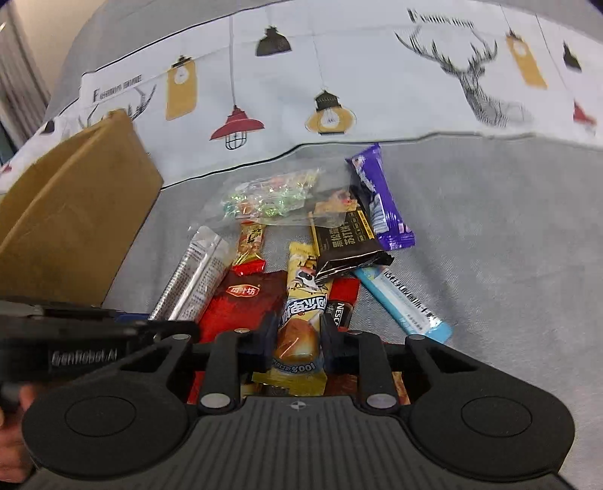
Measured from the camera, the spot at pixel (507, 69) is 0.288 m away.
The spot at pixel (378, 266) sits 0.189 m from the camera.
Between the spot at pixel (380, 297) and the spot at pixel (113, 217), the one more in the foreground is the spot at pixel (380, 297).
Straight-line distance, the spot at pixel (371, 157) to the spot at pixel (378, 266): 0.111 m.
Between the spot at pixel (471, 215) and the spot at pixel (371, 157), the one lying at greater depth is the spot at pixel (371, 157).
